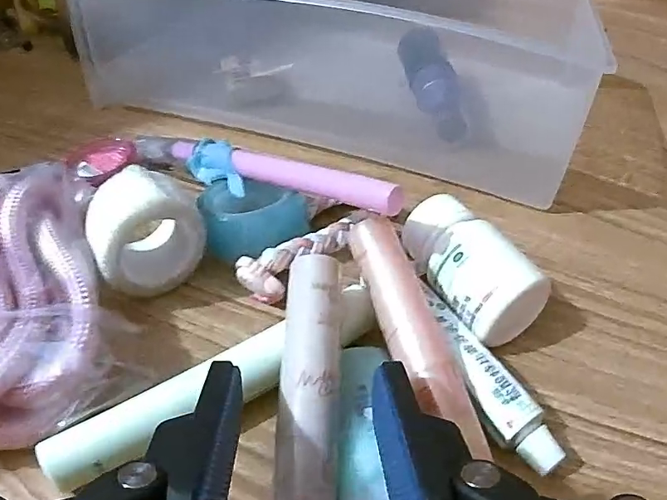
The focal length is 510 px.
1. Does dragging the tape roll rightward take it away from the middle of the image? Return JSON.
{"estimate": "no"}
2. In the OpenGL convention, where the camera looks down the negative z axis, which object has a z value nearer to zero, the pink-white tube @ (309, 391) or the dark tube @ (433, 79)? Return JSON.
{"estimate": "the pink-white tube"}
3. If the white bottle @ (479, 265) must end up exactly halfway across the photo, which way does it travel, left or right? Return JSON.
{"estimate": "left"}
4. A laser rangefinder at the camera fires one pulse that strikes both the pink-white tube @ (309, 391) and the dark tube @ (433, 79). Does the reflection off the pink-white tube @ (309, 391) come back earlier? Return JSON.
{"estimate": "yes"}
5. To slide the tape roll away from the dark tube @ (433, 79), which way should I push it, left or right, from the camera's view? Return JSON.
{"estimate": "left"}
